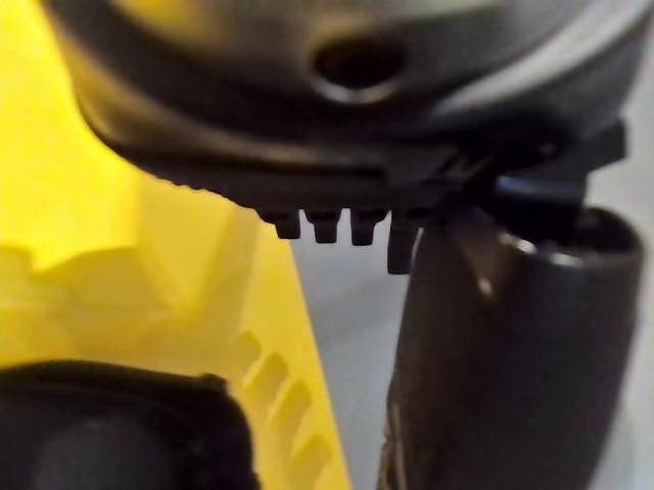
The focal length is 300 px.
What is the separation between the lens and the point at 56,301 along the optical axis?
11.9 cm

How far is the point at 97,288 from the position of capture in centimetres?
13.7

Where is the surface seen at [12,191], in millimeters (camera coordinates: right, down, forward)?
(-133, -31, 120)

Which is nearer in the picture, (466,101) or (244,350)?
(466,101)

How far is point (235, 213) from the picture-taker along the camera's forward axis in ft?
0.882

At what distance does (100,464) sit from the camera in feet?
0.319

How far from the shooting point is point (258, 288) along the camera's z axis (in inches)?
10.06

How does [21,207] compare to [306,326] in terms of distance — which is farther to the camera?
[306,326]

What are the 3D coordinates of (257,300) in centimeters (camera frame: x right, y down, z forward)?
(-6.8, 2.8, 24.7)

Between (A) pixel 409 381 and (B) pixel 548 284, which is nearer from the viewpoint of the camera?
(B) pixel 548 284

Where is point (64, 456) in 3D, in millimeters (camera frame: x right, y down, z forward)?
(-85, 58, 92)

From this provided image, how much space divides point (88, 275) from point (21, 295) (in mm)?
28

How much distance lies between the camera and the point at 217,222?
0.788ft

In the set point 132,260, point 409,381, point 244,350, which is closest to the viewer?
point 409,381

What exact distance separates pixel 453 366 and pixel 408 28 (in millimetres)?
51

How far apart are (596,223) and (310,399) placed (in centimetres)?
24.9

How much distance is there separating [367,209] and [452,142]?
1.36 inches

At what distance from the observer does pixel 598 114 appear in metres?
0.046

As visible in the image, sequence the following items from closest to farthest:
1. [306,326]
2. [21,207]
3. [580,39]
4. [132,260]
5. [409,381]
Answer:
[580,39], [409,381], [21,207], [132,260], [306,326]

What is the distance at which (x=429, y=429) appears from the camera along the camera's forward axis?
0.060 meters

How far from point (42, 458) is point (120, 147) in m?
0.097

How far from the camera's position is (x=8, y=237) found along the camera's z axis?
0.113 meters
